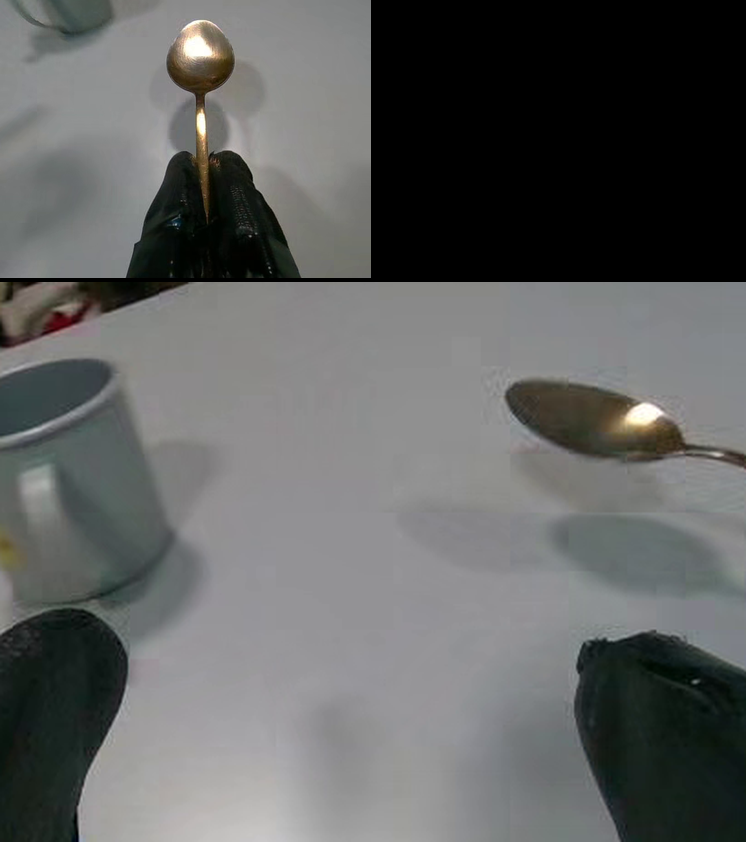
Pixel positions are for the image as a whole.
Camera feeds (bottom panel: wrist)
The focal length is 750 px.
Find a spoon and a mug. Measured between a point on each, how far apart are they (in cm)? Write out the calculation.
Spoon: at (598, 424), depth ≈ 25.7 cm
Mug: at (50, 473), depth ≈ 27.3 cm
Difference in the image plane ≈ 19.5 cm
Depth difference = 27.3 - 25.7 = 1.6 cm
Straight-line distance = √(difference in the image plane² + depth difference²) = √(19.5² + 1.6²) = 19.6 cm
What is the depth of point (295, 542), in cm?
31.9
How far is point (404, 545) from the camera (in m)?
0.303
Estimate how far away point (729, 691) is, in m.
0.074
